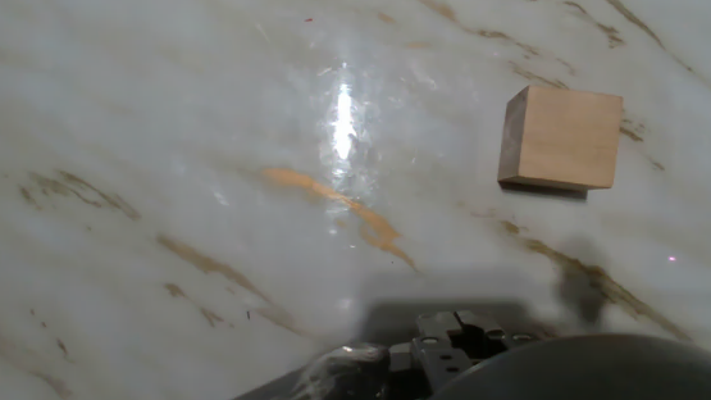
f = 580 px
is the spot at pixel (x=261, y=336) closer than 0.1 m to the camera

no

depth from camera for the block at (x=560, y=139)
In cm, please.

That's 31.3 cm.

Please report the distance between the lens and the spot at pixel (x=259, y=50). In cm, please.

36.1 cm.

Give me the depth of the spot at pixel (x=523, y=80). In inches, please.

14.2 in, roughly.

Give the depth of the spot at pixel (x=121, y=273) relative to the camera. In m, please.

0.358 m, roughly.

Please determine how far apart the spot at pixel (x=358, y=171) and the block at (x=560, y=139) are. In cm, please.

About 12.0 cm apart.

